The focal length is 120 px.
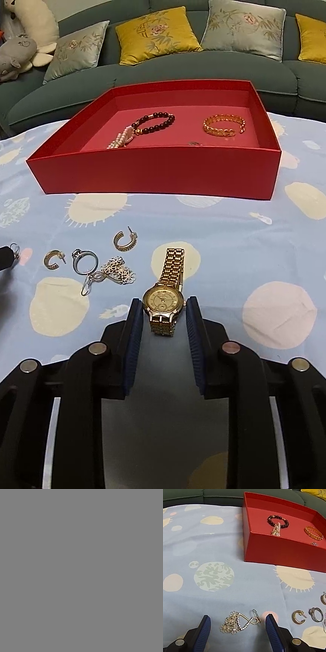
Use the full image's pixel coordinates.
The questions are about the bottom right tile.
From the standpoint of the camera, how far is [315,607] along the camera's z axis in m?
0.145

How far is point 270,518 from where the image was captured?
11.56 inches

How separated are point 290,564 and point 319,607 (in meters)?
0.077

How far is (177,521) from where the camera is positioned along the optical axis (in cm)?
24.5

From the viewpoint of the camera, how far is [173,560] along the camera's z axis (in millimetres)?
165

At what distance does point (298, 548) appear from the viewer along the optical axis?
0.157 metres

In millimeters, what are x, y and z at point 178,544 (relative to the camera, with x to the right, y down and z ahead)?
(-111, -47, 190)

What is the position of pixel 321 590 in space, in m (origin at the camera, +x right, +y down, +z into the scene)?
(0.119, 0.026, 0.167)

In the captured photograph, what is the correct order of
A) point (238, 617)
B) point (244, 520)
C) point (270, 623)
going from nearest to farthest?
point (270, 623), point (238, 617), point (244, 520)

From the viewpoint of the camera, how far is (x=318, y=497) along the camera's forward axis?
3.017 feet

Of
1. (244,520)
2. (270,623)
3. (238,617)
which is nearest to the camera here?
(270,623)

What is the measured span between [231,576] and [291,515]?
0.308 m

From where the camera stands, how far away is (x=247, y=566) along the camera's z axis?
17.4cm

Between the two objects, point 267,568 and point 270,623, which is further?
point 267,568

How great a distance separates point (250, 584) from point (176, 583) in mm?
94

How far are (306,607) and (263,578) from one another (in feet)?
0.226

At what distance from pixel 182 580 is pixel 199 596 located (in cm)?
3.4

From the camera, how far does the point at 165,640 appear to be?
9.2cm

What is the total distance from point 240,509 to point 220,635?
317mm

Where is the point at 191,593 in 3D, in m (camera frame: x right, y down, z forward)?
(-0.062, 0.026, 0.134)

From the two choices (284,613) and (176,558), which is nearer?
(284,613)

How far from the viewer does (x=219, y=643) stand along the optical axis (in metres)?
0.102

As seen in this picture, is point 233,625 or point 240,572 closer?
point 233,625
